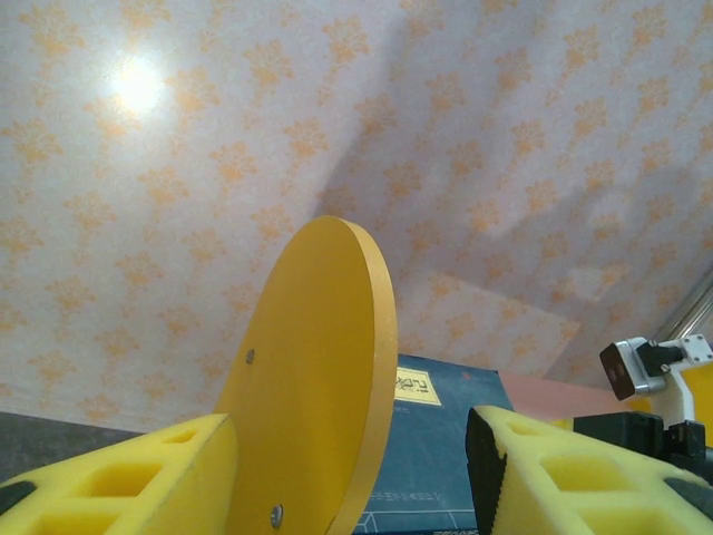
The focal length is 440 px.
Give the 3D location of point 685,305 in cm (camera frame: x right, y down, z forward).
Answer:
(62.2, 7.0, 80.6)

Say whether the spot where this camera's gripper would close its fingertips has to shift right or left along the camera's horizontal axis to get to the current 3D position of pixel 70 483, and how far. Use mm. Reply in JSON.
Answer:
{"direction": "left", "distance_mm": 43}

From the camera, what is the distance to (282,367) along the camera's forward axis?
0.881 ft

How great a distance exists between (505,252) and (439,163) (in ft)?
0.63

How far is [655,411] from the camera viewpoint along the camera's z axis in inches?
12.52

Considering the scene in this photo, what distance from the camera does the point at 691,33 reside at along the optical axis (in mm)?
584

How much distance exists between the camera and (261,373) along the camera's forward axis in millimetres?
299

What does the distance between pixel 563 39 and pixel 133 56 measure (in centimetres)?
52.0

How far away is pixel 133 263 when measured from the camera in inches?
22.80

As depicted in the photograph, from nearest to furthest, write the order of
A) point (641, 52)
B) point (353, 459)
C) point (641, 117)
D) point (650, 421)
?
1. point (353, 459)
2. point (650, 421)
3. point (641, 52)
4. point (641, 117)

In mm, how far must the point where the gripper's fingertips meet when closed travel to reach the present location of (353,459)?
93

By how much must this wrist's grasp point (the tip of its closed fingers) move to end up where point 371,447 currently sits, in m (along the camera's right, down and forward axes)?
(0.007, 0.037, 0.083)

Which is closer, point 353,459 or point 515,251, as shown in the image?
point 353,459

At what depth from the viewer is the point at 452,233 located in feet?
2.15

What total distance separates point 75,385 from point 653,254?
95.6cm

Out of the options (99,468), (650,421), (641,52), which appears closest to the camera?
(99,468)

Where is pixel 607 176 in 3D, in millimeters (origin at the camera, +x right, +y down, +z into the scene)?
(390, -139, 660)

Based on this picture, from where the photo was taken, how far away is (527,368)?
2.670 feet

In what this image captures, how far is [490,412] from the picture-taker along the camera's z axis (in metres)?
0.09

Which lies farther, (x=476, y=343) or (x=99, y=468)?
(x=476, y=343)

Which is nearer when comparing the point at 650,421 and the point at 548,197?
the point at 650,421

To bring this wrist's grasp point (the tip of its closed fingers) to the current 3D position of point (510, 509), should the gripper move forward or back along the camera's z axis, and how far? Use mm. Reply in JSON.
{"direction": "back", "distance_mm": 25}

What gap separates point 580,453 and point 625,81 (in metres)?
0.69

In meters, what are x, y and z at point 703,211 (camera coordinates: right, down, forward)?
(0.590, -0.096, 0.726)

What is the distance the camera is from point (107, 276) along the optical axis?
580mm

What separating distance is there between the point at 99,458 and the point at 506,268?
2.279ft

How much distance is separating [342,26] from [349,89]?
6.9 cm
